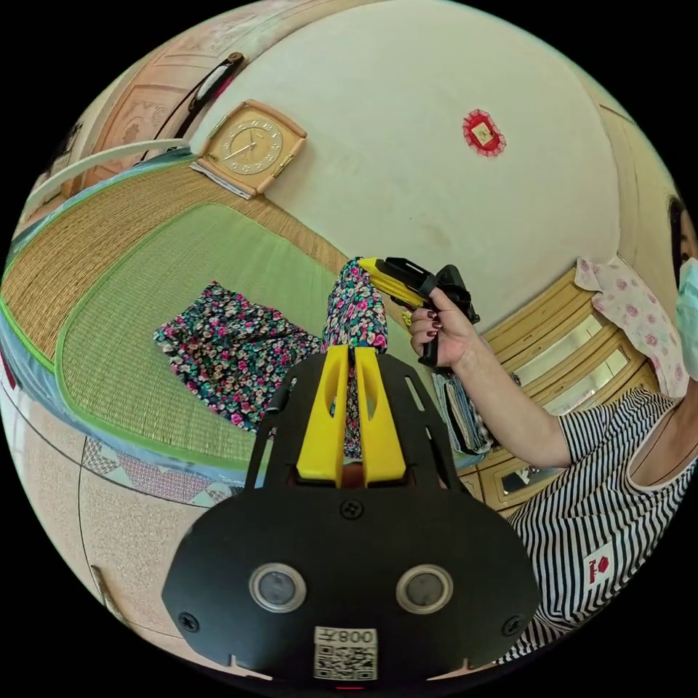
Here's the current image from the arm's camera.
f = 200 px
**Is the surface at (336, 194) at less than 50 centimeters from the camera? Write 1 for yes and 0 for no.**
0

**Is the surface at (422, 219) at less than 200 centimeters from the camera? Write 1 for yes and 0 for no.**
1

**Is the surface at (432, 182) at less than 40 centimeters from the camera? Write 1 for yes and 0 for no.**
0

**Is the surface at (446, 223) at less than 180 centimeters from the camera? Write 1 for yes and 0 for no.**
1

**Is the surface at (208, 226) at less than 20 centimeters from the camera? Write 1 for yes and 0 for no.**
0

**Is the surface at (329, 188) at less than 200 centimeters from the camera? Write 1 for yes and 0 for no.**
1

